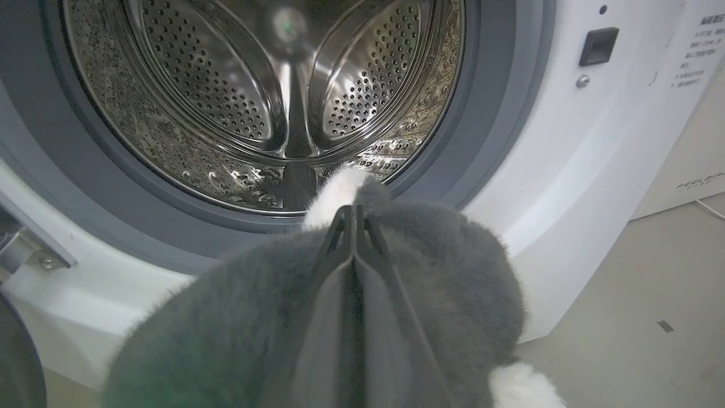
> Camera distance of the spot at (624, 369)?
From the viewpoint of this photo, the spot at (624, 369) is 415 mm away.
> From where this photo was taken, how far away is the steel drum at (261, 102)?
From where the picture was taken, the steel drum at (261, 102) is about 534 mm away.
> i need the depth for the spot at (114, 284)
The distance between the camera and the spot at (114, 284) comes out to 228 mm.
> How far does the spot at (405, 49) lie from the point of view of this shot?
Seen from the camera, the spot at (405, 49) lies at a depth of 535 mm.
